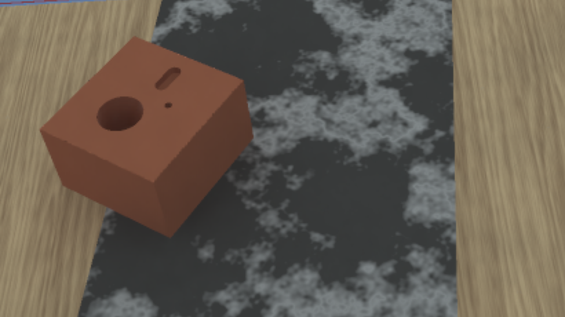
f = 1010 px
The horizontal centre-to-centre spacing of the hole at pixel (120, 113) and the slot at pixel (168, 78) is 45 mm.
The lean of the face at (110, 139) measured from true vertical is 90 degrees.
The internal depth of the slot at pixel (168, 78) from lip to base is 6 mm.
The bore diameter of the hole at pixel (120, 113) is 33 mm.
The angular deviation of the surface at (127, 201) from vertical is 0 degrees.
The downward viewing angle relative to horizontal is 50 degrees.
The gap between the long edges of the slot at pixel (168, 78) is 10 mm.
